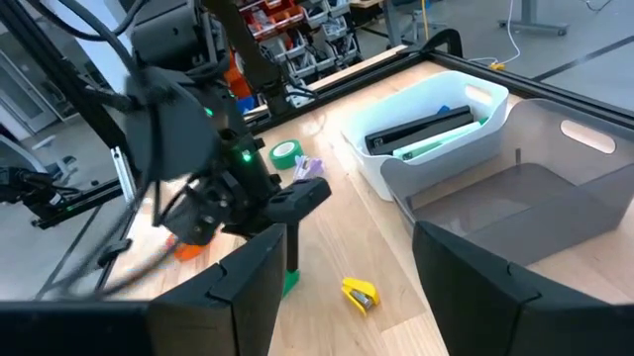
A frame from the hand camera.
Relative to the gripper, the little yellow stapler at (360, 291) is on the right.
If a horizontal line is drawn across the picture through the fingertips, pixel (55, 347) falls below it.
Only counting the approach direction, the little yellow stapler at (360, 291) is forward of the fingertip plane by 159 millimeters.
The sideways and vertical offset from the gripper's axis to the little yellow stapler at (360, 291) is 30 millimeters to the right and 156 millimeters down.
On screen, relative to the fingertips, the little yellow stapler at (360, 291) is lower.
